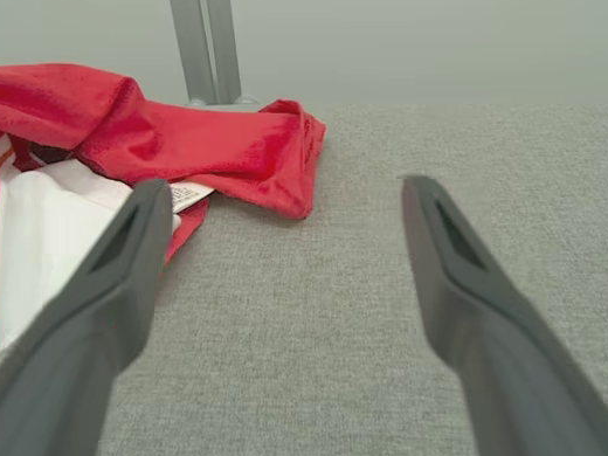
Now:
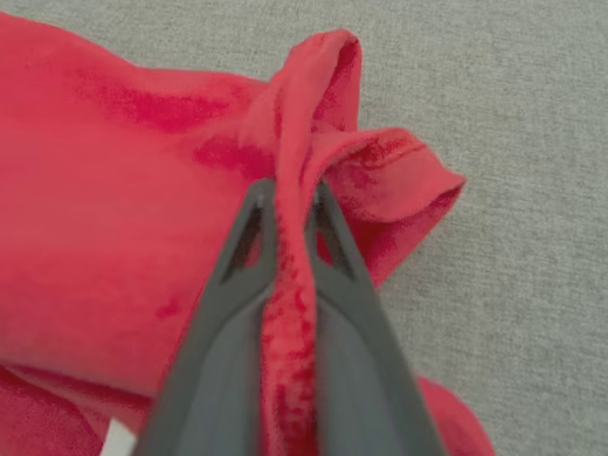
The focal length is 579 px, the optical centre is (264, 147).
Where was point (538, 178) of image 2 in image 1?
hidden
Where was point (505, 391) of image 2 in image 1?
hidden
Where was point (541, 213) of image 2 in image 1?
hidden
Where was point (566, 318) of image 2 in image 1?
hidden
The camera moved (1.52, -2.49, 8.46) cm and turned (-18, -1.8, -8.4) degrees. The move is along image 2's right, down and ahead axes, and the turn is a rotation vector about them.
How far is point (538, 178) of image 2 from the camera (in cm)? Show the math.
Match in image 1: hidden, so can't triangulate
Depth by eye ≈ 19.3 cm
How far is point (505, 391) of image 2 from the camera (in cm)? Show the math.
Match in image 1: hidden, so can't triangulate
Depth by eye ≈ 14.8 cm
